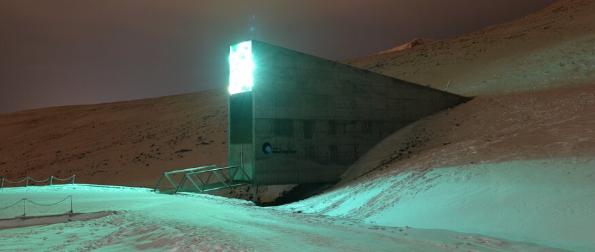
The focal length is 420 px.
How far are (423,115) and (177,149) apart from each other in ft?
82.8

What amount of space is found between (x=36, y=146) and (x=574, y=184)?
61.7 m

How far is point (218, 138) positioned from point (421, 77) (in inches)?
885

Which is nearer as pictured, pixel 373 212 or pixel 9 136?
pixel 373 212

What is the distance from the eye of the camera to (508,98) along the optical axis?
22.1m

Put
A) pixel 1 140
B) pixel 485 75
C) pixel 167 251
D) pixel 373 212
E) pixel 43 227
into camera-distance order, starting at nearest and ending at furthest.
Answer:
pixel 167 251 < pixel 43 227 < pixel 373 212 < pixel 485 75 < pixel 1 140

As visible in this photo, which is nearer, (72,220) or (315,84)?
(72,220)

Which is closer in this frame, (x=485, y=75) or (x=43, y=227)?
(x=43, y=227)

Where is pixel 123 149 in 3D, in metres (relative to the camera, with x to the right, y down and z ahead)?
(-18.54, 2.53, 44.22)

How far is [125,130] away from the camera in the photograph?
181ft

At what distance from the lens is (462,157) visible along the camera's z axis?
1401 centimetres

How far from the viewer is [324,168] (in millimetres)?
19422

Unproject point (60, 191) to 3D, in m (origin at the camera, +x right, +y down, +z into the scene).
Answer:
(-9.80, 2.69, 17.14)

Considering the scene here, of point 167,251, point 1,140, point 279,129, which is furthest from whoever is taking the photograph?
point 1,140

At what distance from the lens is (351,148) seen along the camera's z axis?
20.2 meters

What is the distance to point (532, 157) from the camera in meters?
11.5

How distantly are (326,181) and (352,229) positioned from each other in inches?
417

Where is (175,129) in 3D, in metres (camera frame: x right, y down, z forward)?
(-14.43, 0.40, 49.22)

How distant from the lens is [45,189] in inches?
714

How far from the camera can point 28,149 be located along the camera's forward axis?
54.0m

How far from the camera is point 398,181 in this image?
1366 centimetres

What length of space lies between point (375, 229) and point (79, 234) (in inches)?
243

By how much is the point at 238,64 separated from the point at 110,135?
40.4m
